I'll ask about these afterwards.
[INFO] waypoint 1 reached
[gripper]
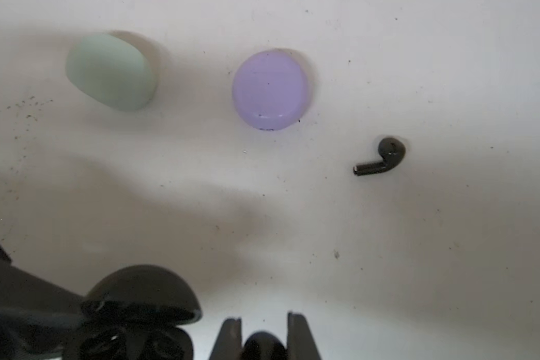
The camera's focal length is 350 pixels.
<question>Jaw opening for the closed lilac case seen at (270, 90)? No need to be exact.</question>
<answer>I'd put it at 2 inches.</answer>
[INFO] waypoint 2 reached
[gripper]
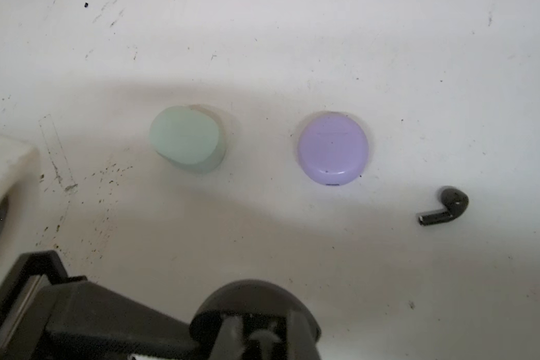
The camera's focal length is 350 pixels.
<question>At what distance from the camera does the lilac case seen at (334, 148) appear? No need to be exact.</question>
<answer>It's roughly 9 inches from the lens.</answer>
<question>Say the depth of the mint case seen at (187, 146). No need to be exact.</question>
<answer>I'd estimate 10 inches.</answer>
